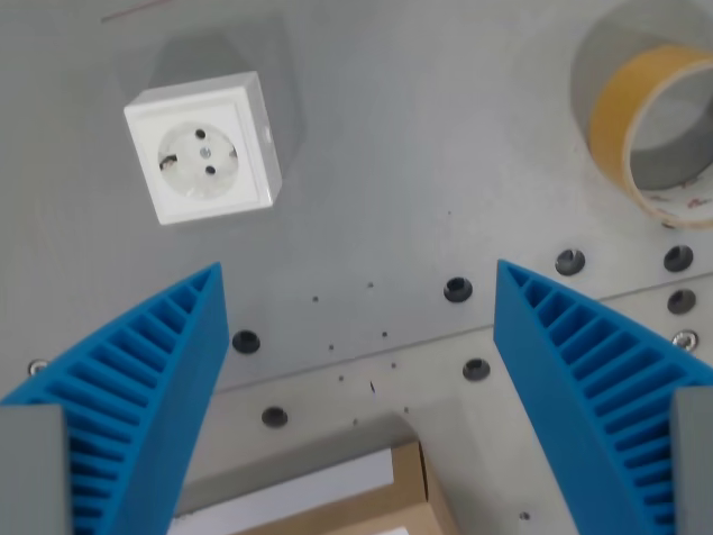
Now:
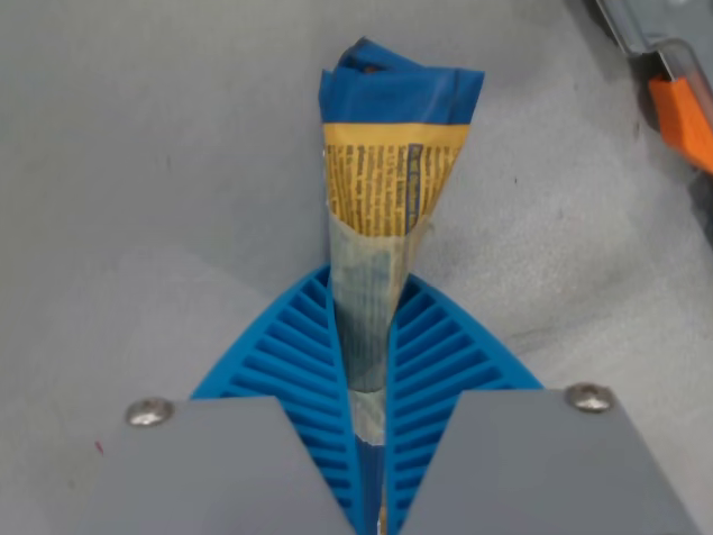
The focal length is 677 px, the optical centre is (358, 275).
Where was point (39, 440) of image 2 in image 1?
out of view
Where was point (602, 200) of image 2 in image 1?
out of view
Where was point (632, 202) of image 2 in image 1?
out of view
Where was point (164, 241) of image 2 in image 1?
out of view
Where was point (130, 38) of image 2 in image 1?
out of view
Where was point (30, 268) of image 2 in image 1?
out of view
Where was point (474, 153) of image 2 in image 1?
out of view
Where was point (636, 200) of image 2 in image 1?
out of view
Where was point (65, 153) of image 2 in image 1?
out of view
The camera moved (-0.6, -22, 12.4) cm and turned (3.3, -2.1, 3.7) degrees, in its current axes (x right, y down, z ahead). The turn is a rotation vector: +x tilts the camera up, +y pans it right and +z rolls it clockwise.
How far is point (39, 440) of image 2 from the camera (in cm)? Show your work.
Match in image 1: out of view, so can't triangulate
Depth by eye ~ 22.3 cm
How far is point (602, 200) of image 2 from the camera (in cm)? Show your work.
Match in image 1: out of view, so can't triangulate
Depth by eye ~ 19.5 cm
